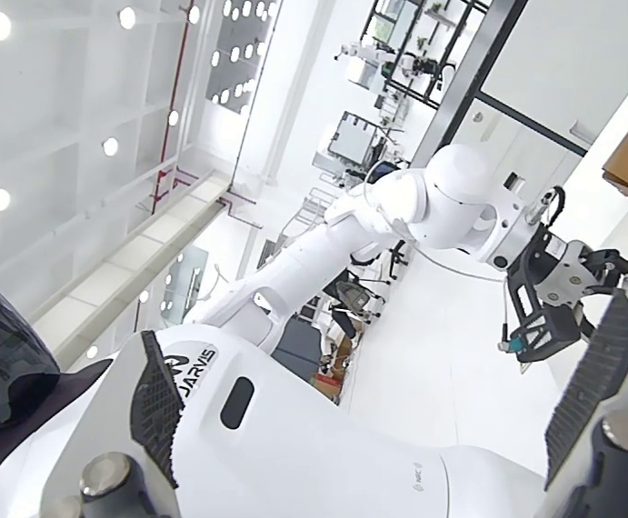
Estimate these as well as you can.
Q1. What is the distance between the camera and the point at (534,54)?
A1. About 92 centimeters.

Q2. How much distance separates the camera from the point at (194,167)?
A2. About 751 centimeters.

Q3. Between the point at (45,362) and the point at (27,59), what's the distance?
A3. About 552 centimeters.

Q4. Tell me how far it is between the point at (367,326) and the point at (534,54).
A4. About 507 centimeters.

